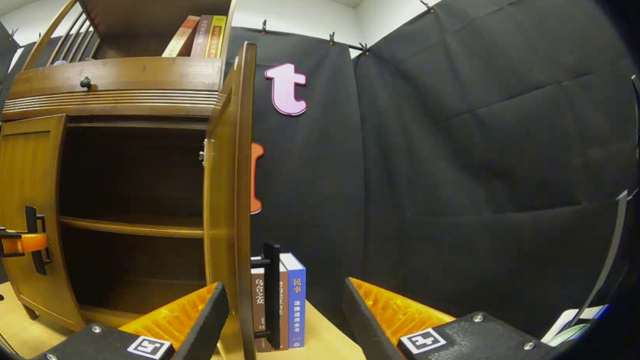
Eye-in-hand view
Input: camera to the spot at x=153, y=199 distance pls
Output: Roughly 70.0 cm.
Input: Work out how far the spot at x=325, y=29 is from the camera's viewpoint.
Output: Roughly 186.9 cm.
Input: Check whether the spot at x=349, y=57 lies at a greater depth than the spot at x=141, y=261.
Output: Yes.
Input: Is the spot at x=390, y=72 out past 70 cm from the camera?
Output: Yes.
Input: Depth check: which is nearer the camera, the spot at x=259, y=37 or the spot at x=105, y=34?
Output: The spot at x=105, y=34.
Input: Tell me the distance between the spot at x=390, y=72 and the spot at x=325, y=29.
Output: Roughly 125.5 cm.
